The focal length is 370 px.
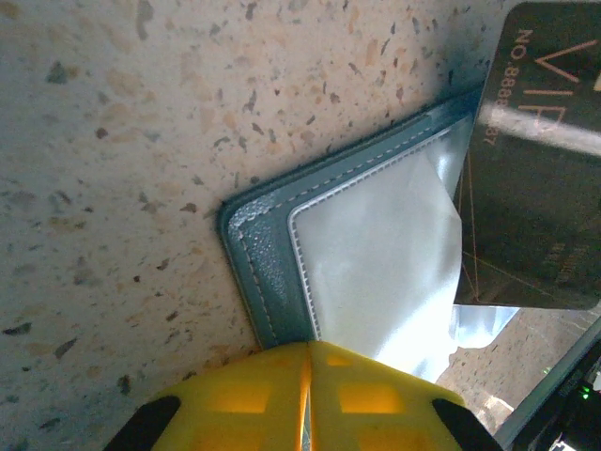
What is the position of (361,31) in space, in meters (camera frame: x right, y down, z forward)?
(0.012, -0.039, 0.074)

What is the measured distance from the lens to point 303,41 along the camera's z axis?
6.7cm

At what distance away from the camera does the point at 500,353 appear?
201mm

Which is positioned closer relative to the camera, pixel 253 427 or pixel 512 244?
pixel 253 427

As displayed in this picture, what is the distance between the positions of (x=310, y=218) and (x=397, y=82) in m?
0.039

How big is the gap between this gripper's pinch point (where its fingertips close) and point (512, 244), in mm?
65

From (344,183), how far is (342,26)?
0.101 feet

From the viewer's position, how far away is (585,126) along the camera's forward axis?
0.259 feet

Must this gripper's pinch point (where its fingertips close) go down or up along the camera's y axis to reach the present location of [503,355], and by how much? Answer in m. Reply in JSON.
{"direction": "down", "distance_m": 0.040}

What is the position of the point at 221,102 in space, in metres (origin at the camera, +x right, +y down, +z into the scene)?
(-0.013, -0.021, 0.061)

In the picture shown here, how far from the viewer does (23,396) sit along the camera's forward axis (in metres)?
0.058

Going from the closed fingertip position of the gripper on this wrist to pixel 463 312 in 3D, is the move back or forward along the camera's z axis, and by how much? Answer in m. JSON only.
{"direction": "forward", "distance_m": 0.041}

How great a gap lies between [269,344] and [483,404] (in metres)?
0.190

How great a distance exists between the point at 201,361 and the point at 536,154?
89mm

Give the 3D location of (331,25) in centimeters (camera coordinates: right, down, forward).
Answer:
(0.6, -3.8, 6.9)

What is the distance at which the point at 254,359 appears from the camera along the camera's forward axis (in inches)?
3.05

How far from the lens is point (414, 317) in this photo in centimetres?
11.0

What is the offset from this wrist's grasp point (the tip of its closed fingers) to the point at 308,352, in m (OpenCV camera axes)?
(0.000, -0.006, -0.012)

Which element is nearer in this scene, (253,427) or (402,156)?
(253,427)

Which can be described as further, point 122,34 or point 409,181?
point 409,181

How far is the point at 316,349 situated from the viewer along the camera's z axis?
82 millimetres

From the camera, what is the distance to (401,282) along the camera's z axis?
0.100 meters

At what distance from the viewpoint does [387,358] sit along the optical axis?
109 mm

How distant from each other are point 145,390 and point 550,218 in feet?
0.335

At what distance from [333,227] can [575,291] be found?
0.076 metres
